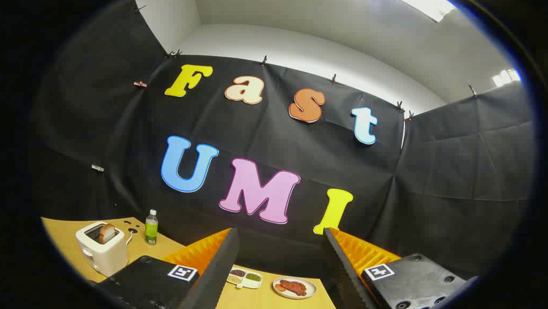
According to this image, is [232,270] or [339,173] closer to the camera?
[232,270]

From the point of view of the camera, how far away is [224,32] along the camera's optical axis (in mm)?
1441

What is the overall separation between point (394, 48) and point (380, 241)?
213.0 centimetres

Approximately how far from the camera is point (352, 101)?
3.221 ft

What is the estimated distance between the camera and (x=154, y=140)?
880mm

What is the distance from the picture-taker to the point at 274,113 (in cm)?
93.6

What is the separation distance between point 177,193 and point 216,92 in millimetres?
698

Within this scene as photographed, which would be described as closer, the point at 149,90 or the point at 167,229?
the point at 167,229

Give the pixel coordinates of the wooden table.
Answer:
(268, 307)

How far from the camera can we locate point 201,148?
87.3cm

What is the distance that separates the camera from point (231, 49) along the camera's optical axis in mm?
1336

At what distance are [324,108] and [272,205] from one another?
0.675 meters

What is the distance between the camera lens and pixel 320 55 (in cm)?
136.9

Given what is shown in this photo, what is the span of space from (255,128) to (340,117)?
49.3 cm

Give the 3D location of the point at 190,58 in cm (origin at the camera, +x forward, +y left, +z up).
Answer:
(105.1, 66.7, 86.3)

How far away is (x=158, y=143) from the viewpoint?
0.878 metres

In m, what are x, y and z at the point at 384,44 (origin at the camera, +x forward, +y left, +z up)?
(1.246, -1.184, 1.422)
